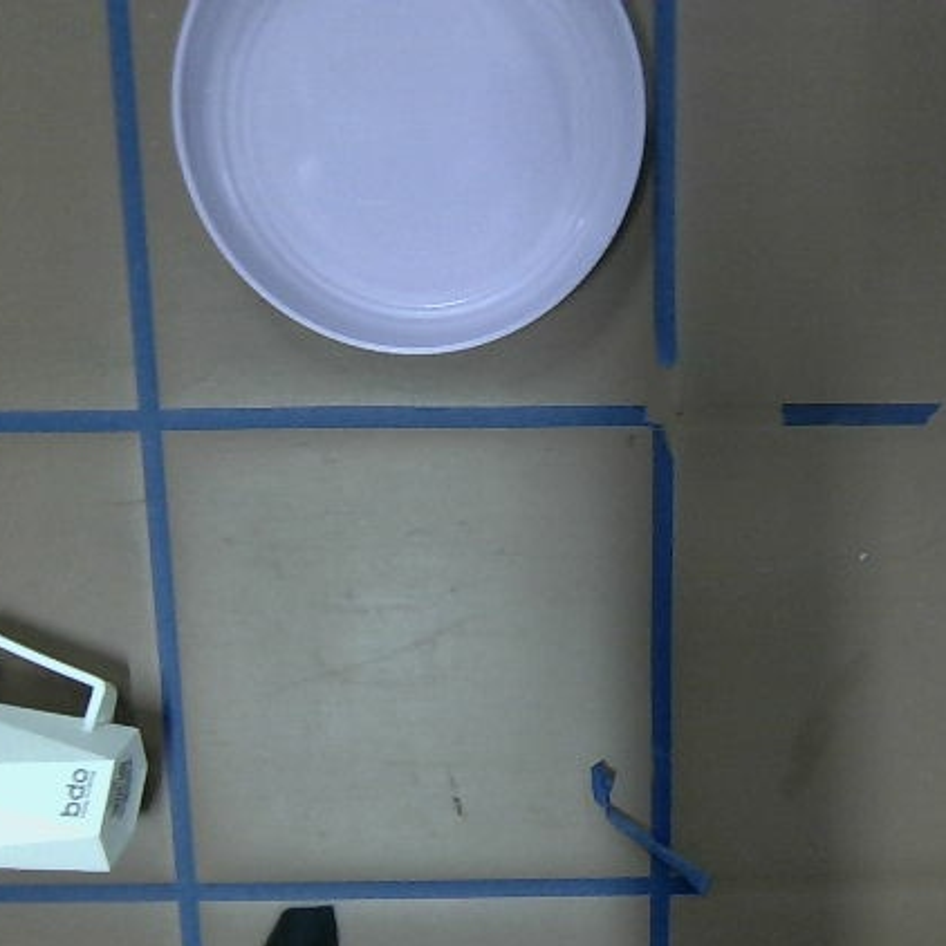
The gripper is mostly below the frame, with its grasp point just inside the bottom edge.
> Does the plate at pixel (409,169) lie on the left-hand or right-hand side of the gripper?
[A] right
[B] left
B
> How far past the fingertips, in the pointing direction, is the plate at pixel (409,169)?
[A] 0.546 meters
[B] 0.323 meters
B
